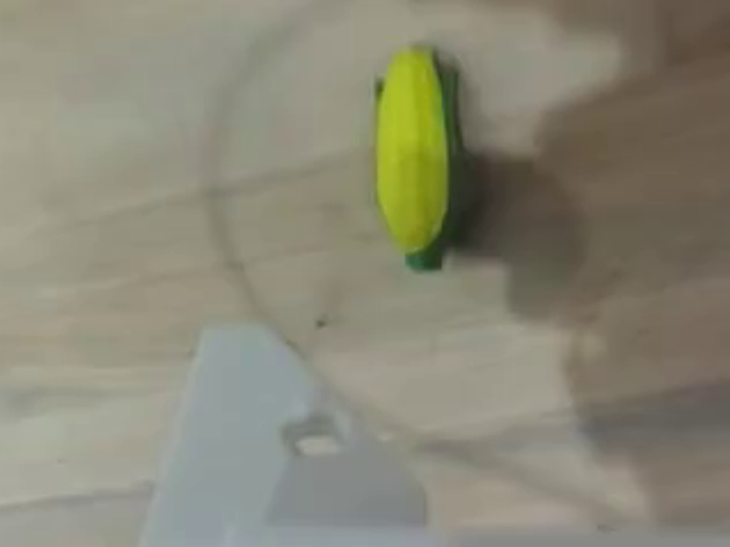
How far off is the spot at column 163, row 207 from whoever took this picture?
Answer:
0.405 meters
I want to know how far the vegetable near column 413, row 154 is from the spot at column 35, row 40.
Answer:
0.200 meters
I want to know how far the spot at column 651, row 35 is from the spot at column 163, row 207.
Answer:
0.235 meters
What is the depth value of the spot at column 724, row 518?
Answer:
0.370 meters
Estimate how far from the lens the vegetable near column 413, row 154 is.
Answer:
0.332 meters
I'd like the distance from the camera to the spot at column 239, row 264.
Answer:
0.401 meters
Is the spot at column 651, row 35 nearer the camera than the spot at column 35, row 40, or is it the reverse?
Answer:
the spot at column 651, row 35
